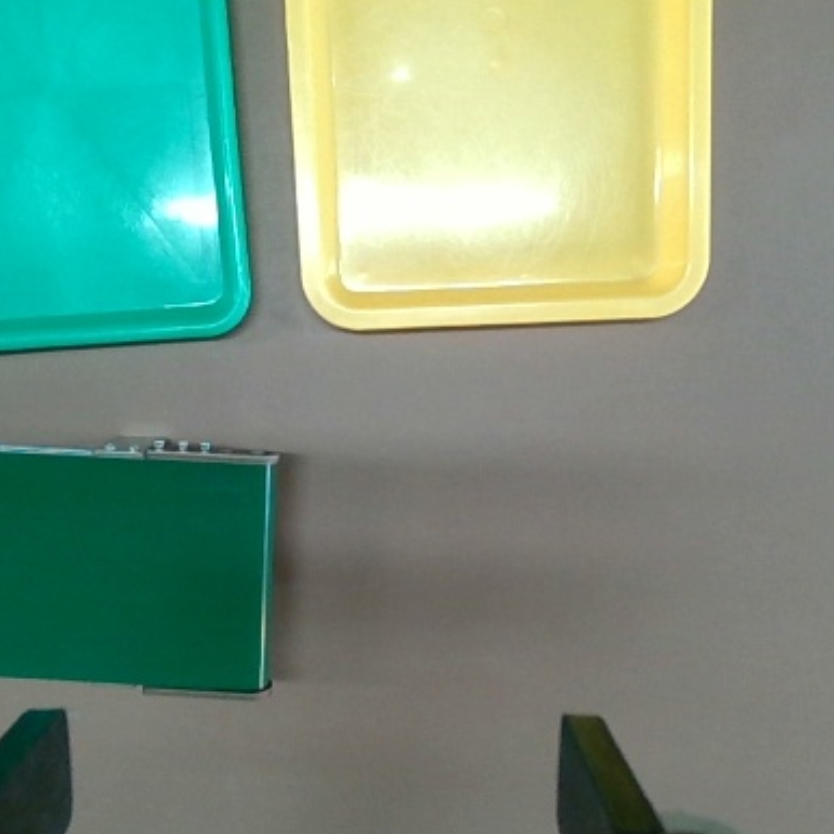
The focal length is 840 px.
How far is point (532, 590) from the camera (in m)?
0.596
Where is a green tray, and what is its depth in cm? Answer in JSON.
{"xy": [33, 59], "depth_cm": 54.9}
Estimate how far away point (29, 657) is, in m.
0.533
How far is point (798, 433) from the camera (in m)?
0.578
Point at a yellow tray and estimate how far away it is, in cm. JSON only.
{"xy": [504, 65], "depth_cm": 54.6}
